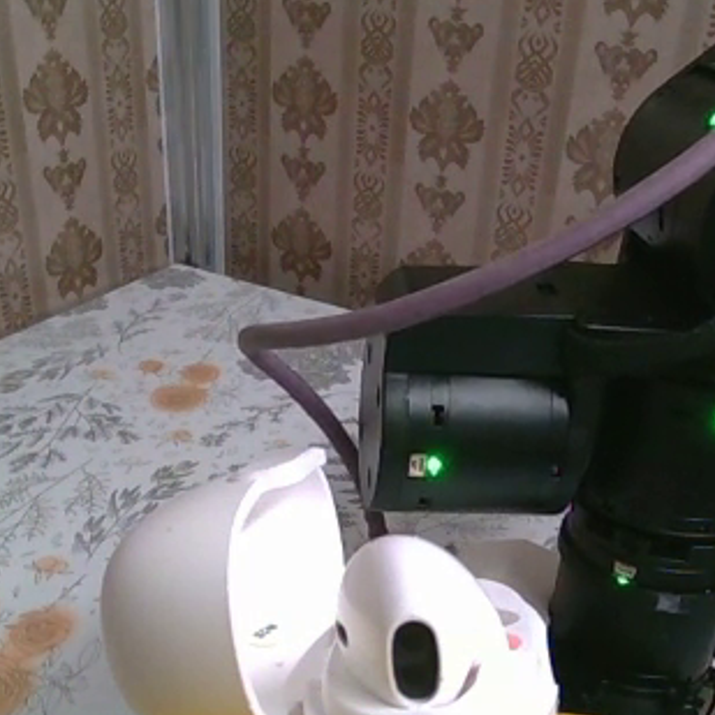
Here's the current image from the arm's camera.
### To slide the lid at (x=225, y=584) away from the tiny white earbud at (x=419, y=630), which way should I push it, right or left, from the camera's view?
left

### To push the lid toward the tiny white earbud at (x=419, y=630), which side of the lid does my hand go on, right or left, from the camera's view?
left

